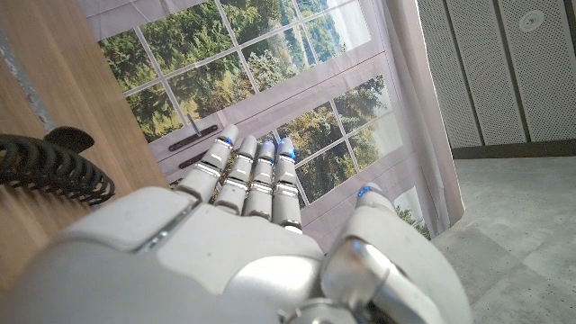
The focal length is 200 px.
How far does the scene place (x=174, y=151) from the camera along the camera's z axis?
1.625ft

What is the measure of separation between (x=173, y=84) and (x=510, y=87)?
1.486 meters

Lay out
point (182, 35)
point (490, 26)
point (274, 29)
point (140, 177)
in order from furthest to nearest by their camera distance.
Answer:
point (490, 26) > point (274, 29) > point (182, 35) > point (140, 177)

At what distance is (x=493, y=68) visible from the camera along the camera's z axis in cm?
103.4

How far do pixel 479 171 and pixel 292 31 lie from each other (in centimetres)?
125.8

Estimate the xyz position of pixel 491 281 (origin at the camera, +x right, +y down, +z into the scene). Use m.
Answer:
(0.581, 0.301, 0.585)

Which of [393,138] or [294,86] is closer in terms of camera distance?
[294,86]

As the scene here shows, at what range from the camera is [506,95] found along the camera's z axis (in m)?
1.033

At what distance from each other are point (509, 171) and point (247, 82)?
1.321 m

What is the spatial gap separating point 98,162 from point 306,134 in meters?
0.449

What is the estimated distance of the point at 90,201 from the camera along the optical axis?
227 mm

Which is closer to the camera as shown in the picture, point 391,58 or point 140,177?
point 140,177

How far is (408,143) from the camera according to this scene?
695mm

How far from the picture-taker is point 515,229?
704mm

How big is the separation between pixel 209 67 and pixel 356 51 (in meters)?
0.431

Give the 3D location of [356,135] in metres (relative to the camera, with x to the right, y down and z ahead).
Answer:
(0.207, -0.098, 0.638)

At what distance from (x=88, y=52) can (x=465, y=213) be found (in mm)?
1300

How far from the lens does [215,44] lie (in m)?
0.510

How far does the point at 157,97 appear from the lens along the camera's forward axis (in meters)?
0.482

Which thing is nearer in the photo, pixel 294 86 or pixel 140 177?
pixel 140 177

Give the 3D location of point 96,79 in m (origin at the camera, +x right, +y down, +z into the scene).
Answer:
(-0.357, -0.151, 0.369)

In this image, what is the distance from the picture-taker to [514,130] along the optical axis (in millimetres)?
1062

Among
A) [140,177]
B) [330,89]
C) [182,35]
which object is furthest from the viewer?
[330,89]
